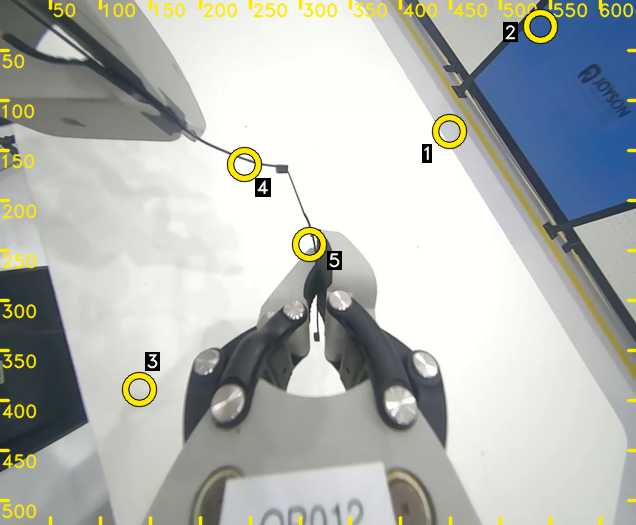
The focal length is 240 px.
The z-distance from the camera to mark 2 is 1.75 m.
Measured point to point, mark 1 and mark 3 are 2.43 m apart.
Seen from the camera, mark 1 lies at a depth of 1.92 m.
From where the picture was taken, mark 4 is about 0.26 m away.
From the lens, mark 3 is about 0.16 m away.
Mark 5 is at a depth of 0.26 m.
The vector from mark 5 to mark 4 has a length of 0.12 m.
